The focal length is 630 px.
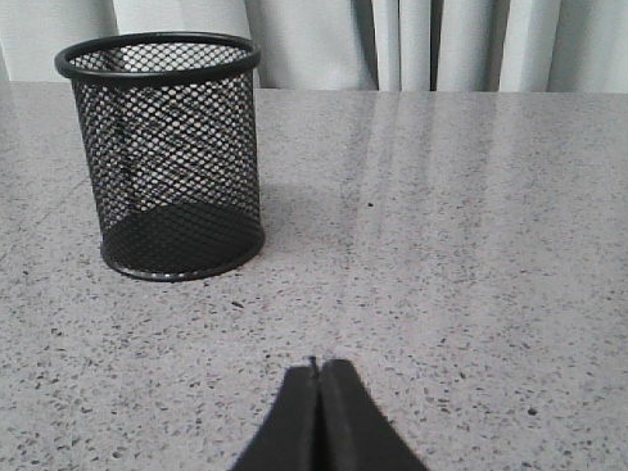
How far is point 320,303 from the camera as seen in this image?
27.6 centimetres

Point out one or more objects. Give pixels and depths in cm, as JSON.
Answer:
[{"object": "bucket", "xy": [165, 155], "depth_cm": 26.6}]

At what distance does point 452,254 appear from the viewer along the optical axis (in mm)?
312

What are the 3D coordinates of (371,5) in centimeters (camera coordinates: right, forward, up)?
(5.3, 58.1, 21.1)

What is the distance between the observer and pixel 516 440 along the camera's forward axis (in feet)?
0.669

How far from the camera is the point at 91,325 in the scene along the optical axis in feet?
0.862

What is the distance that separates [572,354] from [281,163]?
24.0 centimetres

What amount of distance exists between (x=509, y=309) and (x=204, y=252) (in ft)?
0.453

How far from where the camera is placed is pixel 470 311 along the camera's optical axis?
0.269 meters

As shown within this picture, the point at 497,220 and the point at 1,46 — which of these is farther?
the point at 1,46

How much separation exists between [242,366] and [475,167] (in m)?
0.241

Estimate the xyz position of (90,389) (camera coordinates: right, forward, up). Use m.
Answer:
(-0.080, 0.228, -0.055)

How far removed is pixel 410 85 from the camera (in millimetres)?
590

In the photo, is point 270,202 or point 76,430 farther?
point 270,202

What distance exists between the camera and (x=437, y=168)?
0.416 metres

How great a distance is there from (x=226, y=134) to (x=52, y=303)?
10.6 centimetres

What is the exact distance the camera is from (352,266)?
0.995ft

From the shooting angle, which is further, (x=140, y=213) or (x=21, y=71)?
(x=21, y=71)
